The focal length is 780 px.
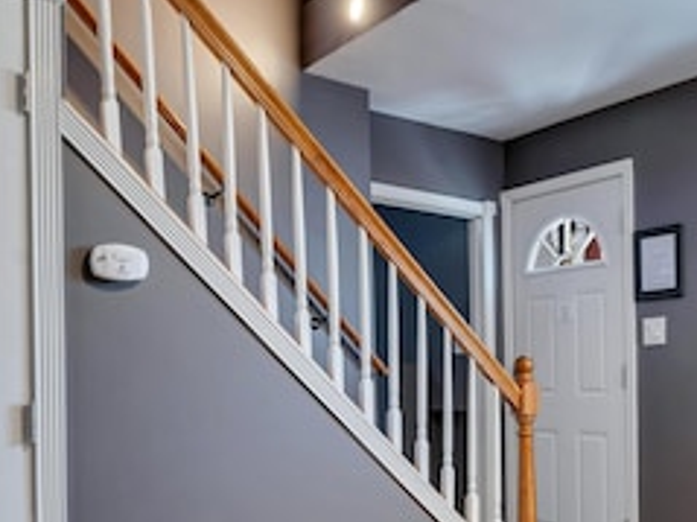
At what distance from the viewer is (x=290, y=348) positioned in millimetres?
2214

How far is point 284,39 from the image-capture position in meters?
3.55

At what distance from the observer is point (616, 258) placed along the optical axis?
140 inches

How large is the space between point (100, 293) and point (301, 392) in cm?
55

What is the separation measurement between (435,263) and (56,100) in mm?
3359

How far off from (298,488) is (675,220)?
208 cm

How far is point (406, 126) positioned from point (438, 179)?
298 millimetres

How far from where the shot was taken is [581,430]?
3660mm

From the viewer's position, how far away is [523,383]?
8.98 ft

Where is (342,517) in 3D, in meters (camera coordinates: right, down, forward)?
(-0.01, 0.75, 2.26)

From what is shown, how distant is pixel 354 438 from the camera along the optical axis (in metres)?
2.29

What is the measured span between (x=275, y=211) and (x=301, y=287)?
1.08 meters

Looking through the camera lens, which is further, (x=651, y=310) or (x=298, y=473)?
(x=651, y=310)

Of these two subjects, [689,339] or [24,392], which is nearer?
[24,392]

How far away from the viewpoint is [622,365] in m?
3.46

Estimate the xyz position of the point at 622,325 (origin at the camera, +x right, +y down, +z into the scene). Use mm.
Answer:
(1287, 292, 3477)

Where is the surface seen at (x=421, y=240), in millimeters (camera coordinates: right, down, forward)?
(522, -122, 5302)

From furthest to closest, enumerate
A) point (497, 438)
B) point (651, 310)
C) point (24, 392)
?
point (651, 310) > point (497, 438) > point (24, 392)

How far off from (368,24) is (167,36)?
74 centimetres

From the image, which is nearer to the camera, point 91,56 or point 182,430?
point 182,430

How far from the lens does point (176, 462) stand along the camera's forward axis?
2.06 meters

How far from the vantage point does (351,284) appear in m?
3.51

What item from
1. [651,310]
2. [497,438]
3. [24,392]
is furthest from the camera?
[651,310]
